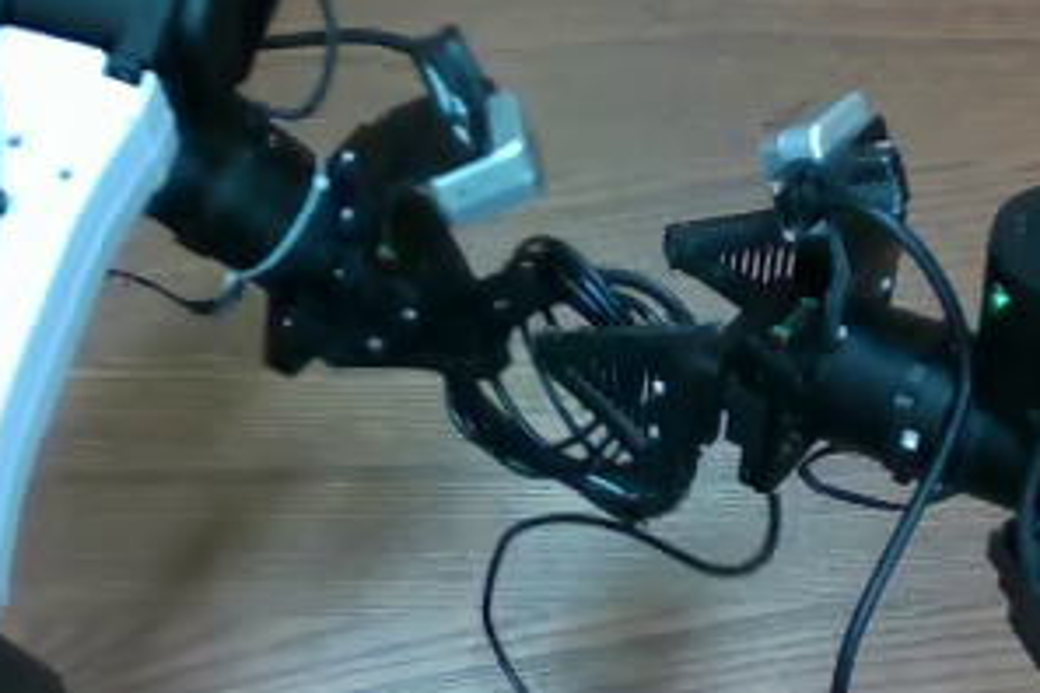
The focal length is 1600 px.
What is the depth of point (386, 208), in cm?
61.3
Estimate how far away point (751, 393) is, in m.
0.576
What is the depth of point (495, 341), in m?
0.664
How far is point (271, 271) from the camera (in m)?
0.609
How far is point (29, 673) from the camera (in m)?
0.487
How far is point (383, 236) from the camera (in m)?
0.596
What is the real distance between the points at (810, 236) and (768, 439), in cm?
10.9
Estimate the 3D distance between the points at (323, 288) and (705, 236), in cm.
17.6
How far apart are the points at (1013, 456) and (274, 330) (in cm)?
27.4
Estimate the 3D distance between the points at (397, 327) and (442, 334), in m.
0.019
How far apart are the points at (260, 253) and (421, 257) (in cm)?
6.1
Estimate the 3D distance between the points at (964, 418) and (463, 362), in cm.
20.6
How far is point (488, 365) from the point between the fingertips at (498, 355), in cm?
0.7
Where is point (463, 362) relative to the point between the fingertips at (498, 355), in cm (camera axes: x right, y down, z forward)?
-1.5, 0.3, -0.7
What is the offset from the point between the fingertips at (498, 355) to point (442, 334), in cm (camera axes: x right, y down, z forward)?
-2.4, -0.9, -0.6
